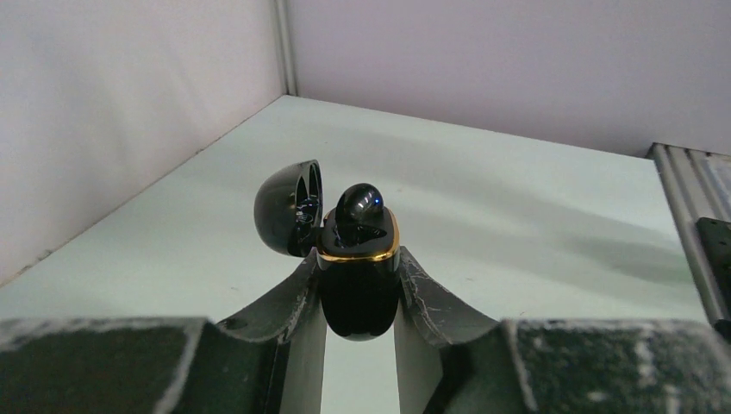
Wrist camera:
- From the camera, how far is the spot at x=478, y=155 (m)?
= 0.614
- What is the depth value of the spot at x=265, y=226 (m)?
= 0.096
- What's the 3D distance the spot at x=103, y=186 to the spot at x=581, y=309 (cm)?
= 60.8
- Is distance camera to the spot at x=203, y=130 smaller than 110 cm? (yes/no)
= Yes
